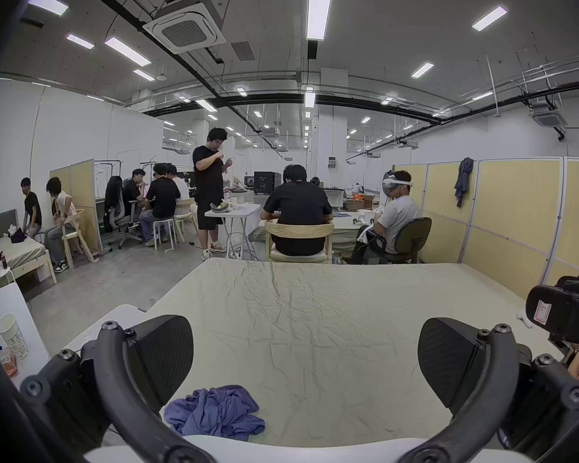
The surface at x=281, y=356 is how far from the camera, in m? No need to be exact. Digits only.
0.6
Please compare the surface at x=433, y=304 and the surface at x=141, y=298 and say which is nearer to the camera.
surface at x=433, y=304
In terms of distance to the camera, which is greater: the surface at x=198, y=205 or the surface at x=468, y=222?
surface at x=198, y=205
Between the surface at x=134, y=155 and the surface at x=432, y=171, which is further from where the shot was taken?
surface at x=134, y=155
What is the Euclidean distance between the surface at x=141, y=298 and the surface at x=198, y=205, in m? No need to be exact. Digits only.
1.2
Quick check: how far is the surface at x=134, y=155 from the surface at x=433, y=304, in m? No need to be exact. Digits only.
6.1
